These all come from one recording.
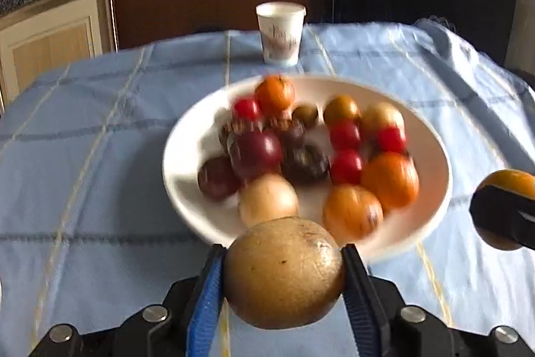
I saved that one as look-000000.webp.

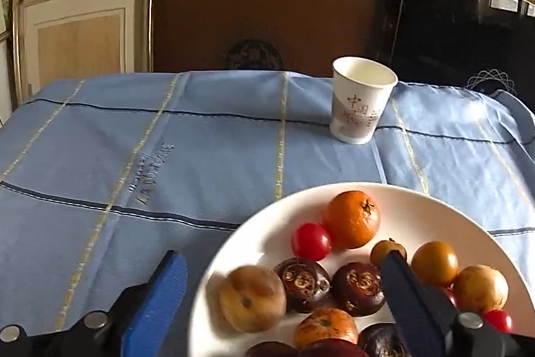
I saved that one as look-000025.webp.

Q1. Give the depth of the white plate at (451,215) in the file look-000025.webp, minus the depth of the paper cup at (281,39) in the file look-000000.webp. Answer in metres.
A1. -0.186 m

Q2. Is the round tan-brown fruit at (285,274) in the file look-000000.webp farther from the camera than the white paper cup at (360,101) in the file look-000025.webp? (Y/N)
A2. N

